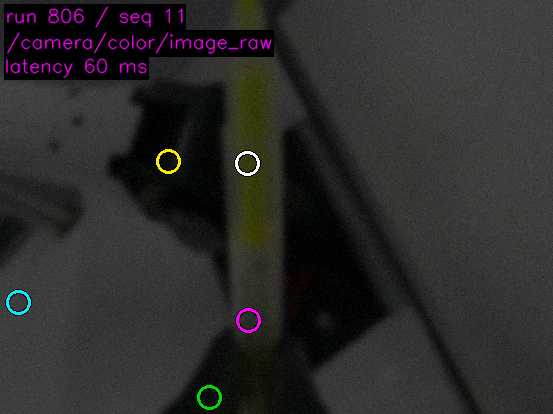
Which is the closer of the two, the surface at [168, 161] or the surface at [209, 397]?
surface at [209, 397]

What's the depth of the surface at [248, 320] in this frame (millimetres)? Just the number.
131

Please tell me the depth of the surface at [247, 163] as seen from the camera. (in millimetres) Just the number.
113

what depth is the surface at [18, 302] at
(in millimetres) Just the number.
788

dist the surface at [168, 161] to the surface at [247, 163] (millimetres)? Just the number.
288

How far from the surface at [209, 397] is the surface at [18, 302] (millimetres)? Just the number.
743

